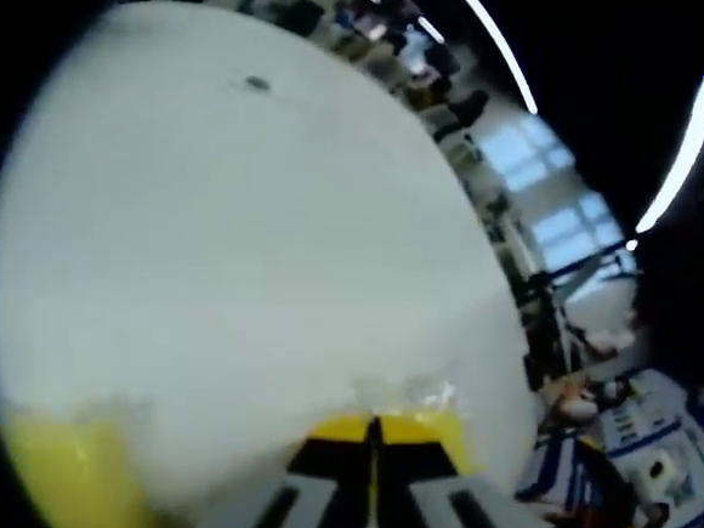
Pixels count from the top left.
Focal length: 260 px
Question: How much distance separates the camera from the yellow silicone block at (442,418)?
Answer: 135 mm

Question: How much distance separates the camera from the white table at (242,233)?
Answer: 152 mm

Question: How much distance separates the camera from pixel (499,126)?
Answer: 3750 mm

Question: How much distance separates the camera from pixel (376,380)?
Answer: 166 mm

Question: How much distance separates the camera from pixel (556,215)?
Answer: 3105 mm

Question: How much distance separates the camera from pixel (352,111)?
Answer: 410 mm

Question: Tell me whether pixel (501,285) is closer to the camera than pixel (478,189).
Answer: yes

